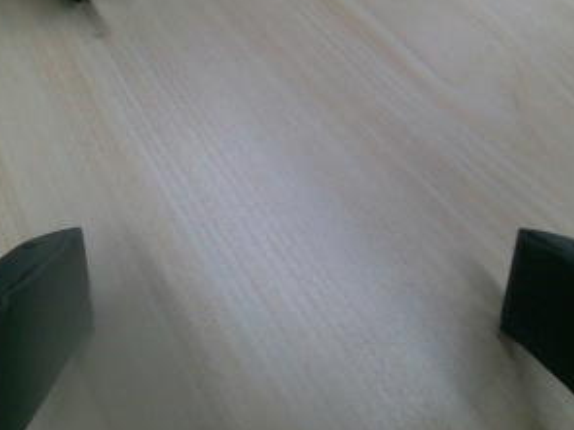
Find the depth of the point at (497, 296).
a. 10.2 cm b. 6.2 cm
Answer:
a
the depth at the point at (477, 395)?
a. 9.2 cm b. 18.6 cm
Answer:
a
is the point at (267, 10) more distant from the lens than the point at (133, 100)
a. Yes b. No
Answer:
a
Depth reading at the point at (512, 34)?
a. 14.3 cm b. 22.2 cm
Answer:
a
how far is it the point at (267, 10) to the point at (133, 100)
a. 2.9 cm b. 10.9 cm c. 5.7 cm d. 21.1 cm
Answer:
c
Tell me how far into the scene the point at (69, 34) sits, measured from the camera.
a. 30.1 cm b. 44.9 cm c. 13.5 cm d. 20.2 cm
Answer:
c
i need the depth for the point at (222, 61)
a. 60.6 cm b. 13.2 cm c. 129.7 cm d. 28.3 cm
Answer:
b
